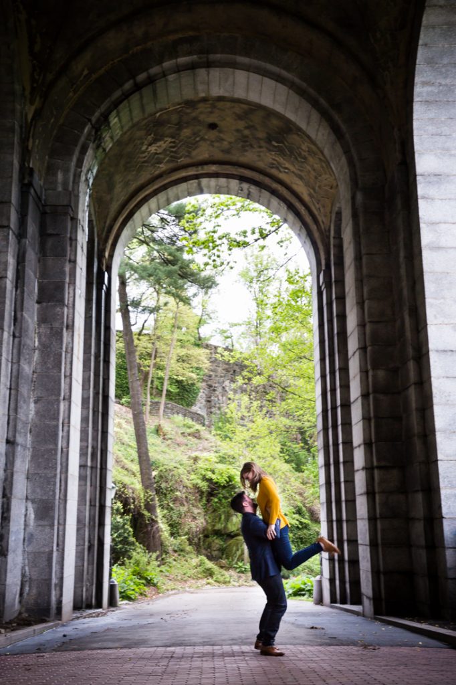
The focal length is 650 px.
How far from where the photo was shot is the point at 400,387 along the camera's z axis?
7.32m

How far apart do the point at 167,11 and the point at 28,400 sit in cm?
534

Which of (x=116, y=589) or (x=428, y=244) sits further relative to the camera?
(x=116, y=589)

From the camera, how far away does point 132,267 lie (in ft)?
67.9

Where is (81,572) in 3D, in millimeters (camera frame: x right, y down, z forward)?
(-2145, 3382, 9547)

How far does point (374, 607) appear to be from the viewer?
6.94m

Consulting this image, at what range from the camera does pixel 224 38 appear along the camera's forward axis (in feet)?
29.1

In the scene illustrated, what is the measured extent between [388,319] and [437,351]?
1038mm

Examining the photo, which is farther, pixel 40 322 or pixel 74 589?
pixel 74 589

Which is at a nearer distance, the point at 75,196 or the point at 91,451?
the point at 75,196

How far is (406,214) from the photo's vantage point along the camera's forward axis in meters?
7.35

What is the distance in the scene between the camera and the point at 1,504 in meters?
6.68

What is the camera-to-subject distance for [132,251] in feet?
78.1

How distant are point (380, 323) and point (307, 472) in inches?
703

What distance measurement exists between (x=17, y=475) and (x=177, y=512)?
14451 millimetres

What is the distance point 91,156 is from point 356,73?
142 inches

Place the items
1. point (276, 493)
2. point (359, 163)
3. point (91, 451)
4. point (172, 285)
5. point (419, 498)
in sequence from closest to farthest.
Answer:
point (276, 493)
point (419, 498)
point (359, 163)
point (91, 451)
point (172, 285)

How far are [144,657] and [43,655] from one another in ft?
2.66

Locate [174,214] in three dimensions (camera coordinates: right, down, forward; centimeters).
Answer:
(-161, -384, 1950)

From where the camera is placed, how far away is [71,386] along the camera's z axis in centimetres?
760

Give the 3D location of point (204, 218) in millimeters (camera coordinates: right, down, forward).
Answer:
(-566, -3043, 15953)

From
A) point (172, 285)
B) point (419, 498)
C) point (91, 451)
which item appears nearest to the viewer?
point (419, 498)

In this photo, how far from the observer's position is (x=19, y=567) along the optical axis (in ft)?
22.5
